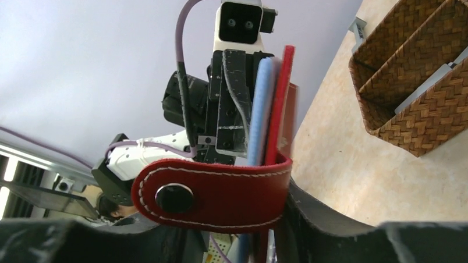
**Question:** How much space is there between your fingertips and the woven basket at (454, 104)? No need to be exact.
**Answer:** 10 in

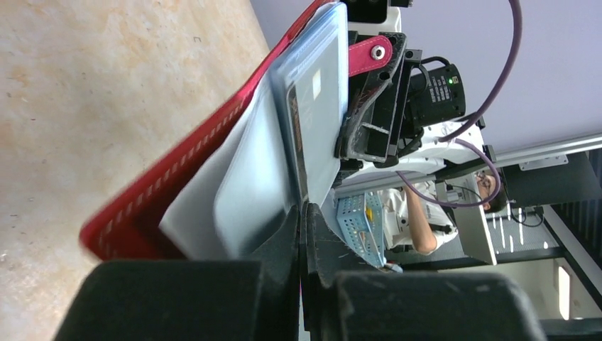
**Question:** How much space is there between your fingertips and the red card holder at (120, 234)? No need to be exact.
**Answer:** 3 in

